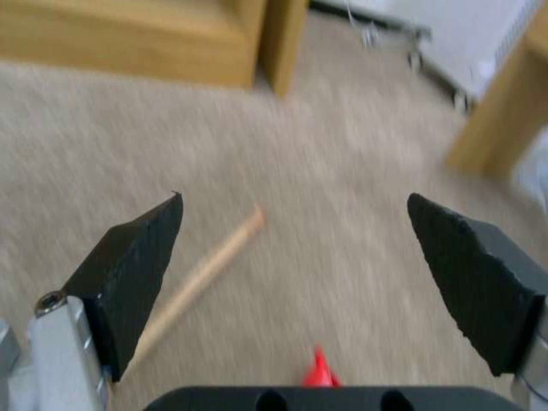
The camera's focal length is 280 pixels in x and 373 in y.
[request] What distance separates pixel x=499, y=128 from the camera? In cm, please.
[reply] 65.0 centimetres.
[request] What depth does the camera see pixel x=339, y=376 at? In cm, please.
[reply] 35.8 centimetres.
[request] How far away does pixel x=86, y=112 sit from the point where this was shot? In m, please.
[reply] 0.500 metres.
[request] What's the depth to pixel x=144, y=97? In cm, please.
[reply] 57.4 centimetres.
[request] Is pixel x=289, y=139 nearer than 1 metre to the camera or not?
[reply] Yes.
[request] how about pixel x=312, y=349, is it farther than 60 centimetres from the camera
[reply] No.
